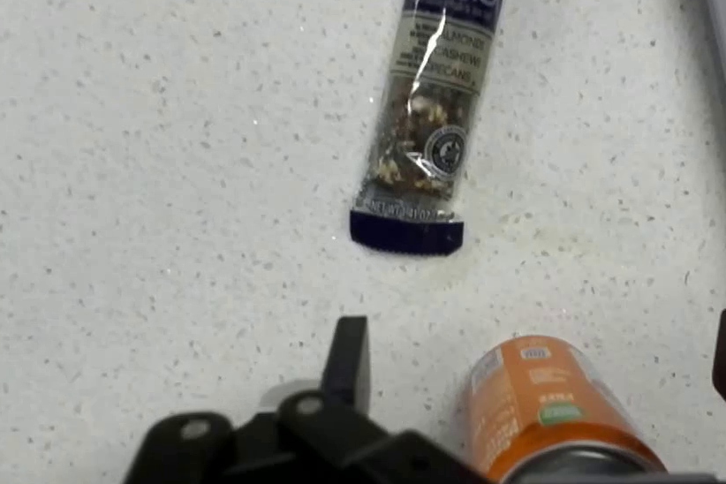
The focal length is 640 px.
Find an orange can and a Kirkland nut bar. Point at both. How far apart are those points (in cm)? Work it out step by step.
Orange can: pixel (551, 424), depth: about 17.7 cm
Kirkland nut bar: pixel (402, 218), depth: about 25.3 cm
Offset in the image plane: about 7.6 cm
Depth offset = 25.3 - 17.7 = 7.6 cm
Straight-line distance = sqrt(offset in the image plane^2 + depth offset^2) = sqrt(7.6^2 + 7.6^2) = 10.7 cm
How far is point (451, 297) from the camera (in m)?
0.268
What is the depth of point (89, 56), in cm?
25.9
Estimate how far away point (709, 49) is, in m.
0.249
